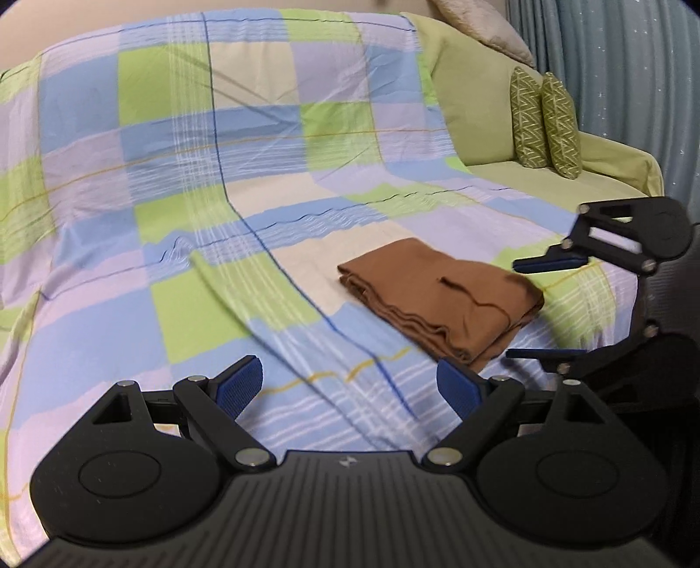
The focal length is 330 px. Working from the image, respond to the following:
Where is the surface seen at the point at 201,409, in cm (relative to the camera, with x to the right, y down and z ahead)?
(-4.0, 3.4, 7.6)

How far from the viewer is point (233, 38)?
0.456 metres

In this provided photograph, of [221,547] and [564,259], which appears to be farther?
[564,259]

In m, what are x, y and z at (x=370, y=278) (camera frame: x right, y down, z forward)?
(0.017, -0.005, 0.265)

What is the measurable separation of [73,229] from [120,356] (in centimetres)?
37.3

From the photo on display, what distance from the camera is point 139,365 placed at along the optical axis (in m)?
0.206

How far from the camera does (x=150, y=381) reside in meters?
0.191

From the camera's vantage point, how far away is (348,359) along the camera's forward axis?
0.203 metres

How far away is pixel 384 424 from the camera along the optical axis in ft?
0.538

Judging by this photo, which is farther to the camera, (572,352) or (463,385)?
(572,352)

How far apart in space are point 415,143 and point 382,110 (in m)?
0.112

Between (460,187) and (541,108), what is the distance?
0.720m

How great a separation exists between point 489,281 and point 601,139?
4.474 ft

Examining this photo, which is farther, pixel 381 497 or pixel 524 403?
pixel 524 403

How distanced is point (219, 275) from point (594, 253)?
1.069ft

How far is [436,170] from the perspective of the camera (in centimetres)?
66.2

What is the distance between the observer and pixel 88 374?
0.628 feet

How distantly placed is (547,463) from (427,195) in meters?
0.496

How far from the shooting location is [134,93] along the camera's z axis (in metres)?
0.390

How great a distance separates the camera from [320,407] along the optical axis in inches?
6.78

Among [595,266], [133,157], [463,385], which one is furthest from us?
[133,157]

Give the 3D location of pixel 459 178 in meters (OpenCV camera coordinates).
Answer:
(0.223, -0.214, 0.607)

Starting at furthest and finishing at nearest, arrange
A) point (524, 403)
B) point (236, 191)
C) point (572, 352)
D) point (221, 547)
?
point (236, 191)
point (572, 352)
point (524, 403)
point (221, 547)
